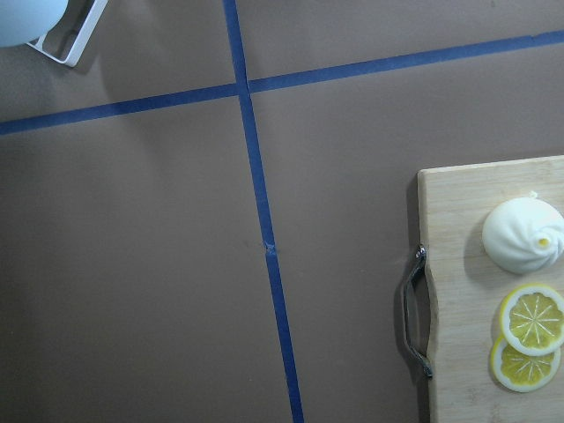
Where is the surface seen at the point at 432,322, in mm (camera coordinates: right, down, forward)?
(133, 96, 363)

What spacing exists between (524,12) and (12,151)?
0.440m

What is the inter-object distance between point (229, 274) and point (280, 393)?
0.121 m

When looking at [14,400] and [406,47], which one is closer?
[406,47]

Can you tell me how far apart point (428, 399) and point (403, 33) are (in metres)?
0.322

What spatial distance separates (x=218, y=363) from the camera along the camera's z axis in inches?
14.66

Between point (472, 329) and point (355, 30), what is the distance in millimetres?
271

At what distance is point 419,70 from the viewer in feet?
1.106

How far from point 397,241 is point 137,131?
241mm

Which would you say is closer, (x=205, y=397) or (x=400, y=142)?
(x=400, y=142)

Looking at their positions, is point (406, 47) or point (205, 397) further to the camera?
point (205, 397)

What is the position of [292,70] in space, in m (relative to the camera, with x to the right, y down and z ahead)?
(0.008, -0.118, 0.338)

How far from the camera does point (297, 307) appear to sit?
1.199ft

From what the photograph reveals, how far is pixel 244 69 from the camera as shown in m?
0.338

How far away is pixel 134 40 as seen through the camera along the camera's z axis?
336 mm

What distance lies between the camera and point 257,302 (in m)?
0.365

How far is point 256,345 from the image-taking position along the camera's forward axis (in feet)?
1.214

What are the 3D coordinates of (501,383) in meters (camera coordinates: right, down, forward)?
(0.192, 0.149, 0.357)

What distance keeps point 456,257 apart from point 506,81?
15.2cm

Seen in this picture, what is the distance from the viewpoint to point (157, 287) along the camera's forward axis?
0.364 m

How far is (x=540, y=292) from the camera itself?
0.345m
